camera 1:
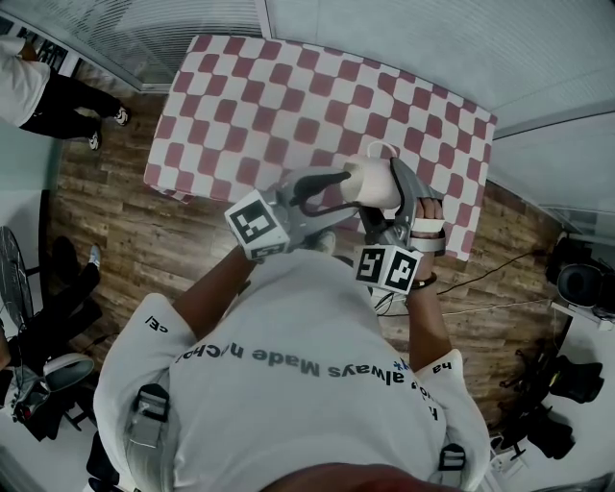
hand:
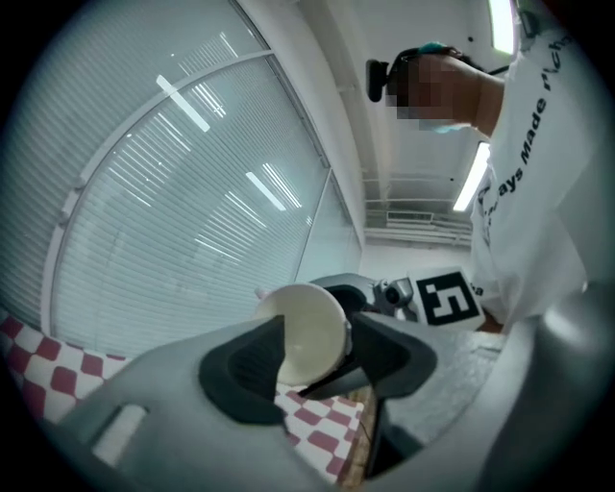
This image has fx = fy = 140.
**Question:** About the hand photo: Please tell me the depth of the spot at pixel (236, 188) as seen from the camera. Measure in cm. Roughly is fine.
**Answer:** 61

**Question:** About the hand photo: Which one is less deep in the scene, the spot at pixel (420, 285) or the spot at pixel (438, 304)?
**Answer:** spot at pixel (438, 304)

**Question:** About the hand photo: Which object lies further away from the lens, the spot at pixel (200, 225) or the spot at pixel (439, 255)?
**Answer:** spot at pixel (439, 255)

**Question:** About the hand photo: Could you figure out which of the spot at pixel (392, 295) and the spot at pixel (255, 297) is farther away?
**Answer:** spot at pixel (255, 297)

